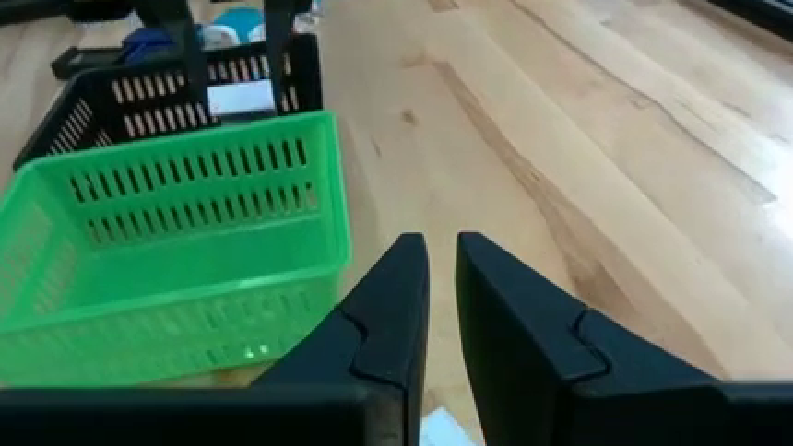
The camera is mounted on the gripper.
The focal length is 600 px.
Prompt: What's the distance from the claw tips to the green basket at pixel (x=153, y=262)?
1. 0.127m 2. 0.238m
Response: 2.

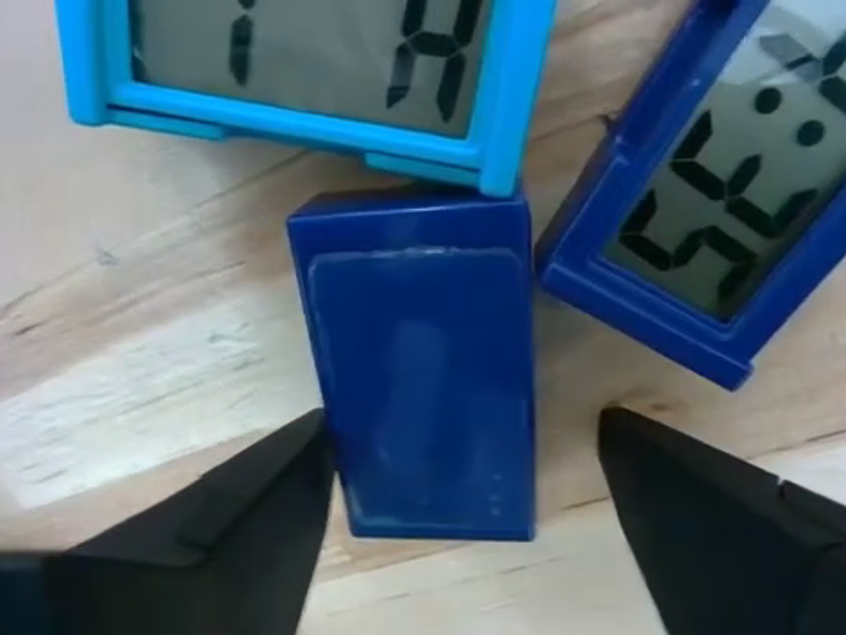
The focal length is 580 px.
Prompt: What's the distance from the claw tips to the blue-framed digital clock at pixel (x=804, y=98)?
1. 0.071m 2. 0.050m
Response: 1.

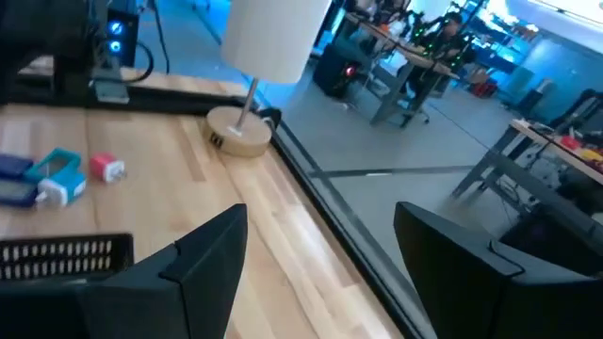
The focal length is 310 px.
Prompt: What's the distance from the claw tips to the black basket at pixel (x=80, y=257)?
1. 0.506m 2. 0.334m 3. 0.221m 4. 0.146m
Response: 2.

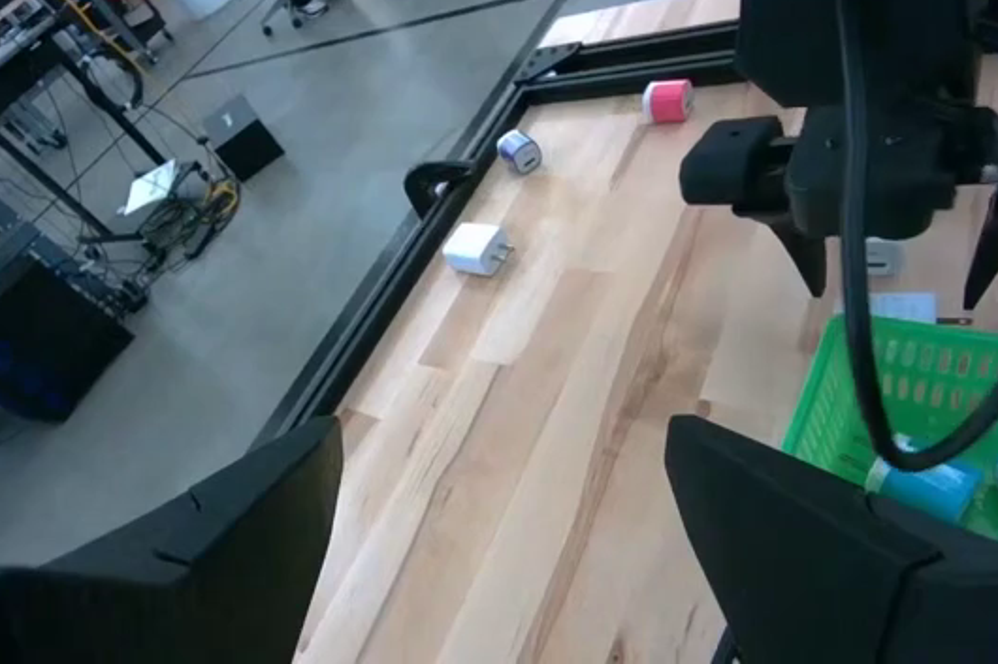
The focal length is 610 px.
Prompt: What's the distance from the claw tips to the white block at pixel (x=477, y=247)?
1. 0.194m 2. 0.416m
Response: 2.

